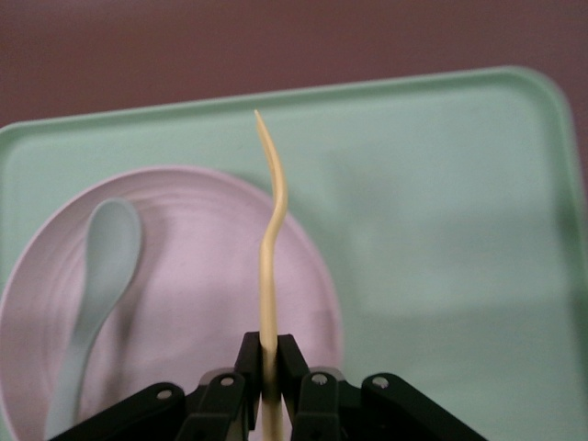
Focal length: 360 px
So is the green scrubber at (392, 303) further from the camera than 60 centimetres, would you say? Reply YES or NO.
I'd need a view that shows the green scrubber, and this one doesn't.
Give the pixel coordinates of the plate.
(185, 304)
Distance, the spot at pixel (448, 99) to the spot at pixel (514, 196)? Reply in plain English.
Straight-line distance, the spot at pixel (448, 99) to the spot at pixel (514, 196): 7 centimetres.
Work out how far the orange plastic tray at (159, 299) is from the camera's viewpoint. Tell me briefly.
There isn't an orange plastic tray in this view.
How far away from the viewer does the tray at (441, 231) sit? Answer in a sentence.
The camera's distance to the tray at (441, 231) comes out to 22 centimetres.
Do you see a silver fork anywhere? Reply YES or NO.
NO
